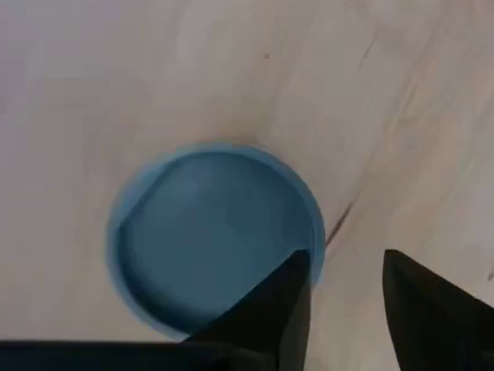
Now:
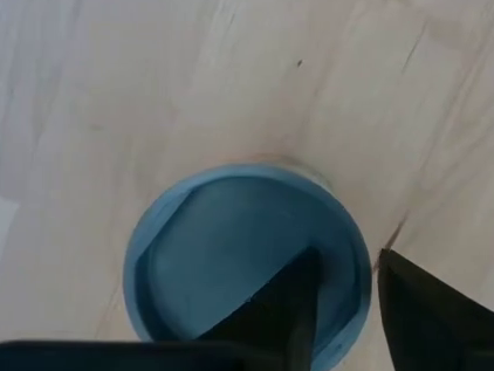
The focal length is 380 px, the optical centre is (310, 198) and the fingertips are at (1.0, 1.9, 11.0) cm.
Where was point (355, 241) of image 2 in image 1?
[316, 220]
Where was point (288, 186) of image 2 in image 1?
[260, 163]
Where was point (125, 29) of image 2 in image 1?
[104, 23]
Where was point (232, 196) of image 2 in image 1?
[212, 173]
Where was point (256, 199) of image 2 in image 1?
[233, 176]
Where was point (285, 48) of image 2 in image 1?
[254, 43]
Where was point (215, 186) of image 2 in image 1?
[191, 162]
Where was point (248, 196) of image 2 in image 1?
[226, 173]
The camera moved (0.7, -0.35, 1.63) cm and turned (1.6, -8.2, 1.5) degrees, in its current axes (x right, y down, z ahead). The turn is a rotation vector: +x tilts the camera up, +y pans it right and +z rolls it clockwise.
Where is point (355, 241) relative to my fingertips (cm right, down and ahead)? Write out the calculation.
Same point in image 1: (316, 220)
Lens distortion: small
Corrected for the turn = (316, 220) rotated by (-1.6, 8.2, -1.5) degrees = (372, 230)
Parallax in x = 372 − 355 = 17 px
Pixels from centre = 372 − 310 = 62 px
Depth = (focal length × move right − pixels from centre × move ahead) ÷ parallax = (380 × 0.7 − 62 × 1.63) ÷ 17 = (266 − 101.06) ÷ 17 = 164.94 ÷ 17 = 9.7 cm
Right of the camera = (x − centre x) × depth ÷ focal length = (355 − 310) × 9.7 ÷ 380 = 1.1 cm
Down from the camera = (y − centre y) × depth ÷ focal length = (241 − 198) × 9.7 ÷ 380 = 1.1 cm
From the fingertips = (right, down, depth) − fingertips = (1.1, 1.1, 9.7) − (1.0, 1.9, 11.0) = (0.1, -0.8, -1.3) cm
If I closed now, would that point be between the fingertips? maybe
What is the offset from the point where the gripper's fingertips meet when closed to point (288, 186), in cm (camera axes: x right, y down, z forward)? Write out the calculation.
Same point in image 1: (260, 163)
Lens distortion: small
Corrected for the turn = (260, 163) rotated by (-1.6, 8.2, -1.5) degrees = (314, 175)
Parallax in x = 314 − 288 = 26 px
Pixels from centre = 314 − 310 = 4 px
Depth = (focal length × move right − pixels from centre × move ahead) ÷ parallax = (380 × 0.7 − 4 × 1.63) ÷ 26 = (266 − 6.52) ÷ 26 = 259.48 ÷ 26 = 10.0 cm
Right of the camera = (x − centre x) × depth ÷ focal length = (288 − 310) × 10.0 ÷ 380 = -0.6 cm
Down from the camera = (y − centre y) × depth ÷ focal length = (186 − 198) × 10.0 ÷ 380 = -0.3 cm
From the fingertips = (right, down, depth) − fingertips = (-0.6, -0.3, 10.0) − (1.0, 1.9, 11.0) = (-1.6, -2.2, -1.0) cm
If I closed now, would that point be between the fingertips? no
